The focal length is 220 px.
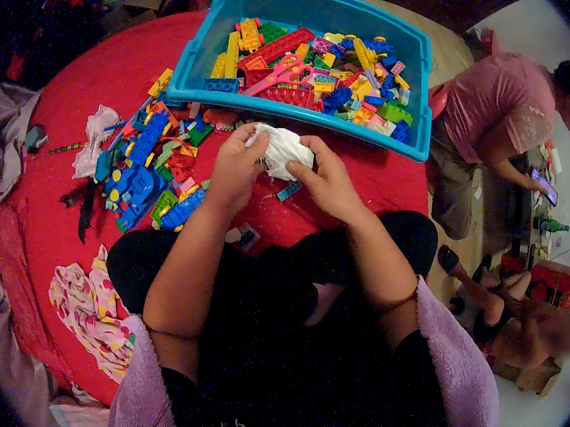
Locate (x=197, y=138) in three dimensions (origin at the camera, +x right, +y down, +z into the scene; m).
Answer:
(-0.164, -0.140, 0.372)

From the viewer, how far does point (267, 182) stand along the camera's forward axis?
0.41 meters

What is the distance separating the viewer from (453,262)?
111.4 centimetres

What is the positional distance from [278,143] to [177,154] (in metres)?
0.23

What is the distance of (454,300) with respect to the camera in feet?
3.68

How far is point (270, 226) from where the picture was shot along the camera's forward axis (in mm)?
427

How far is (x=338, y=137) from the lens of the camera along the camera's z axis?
0.44m

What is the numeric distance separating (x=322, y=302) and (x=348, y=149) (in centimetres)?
31.5

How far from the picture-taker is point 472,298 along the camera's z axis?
1038mm

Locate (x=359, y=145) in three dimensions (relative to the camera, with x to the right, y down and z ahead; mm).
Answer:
(159, -149, 439)

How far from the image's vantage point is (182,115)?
35.6cm

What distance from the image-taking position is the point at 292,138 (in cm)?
25.2

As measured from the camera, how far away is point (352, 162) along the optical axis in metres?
0.44

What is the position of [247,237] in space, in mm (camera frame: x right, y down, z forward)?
(-73, 48, 426)
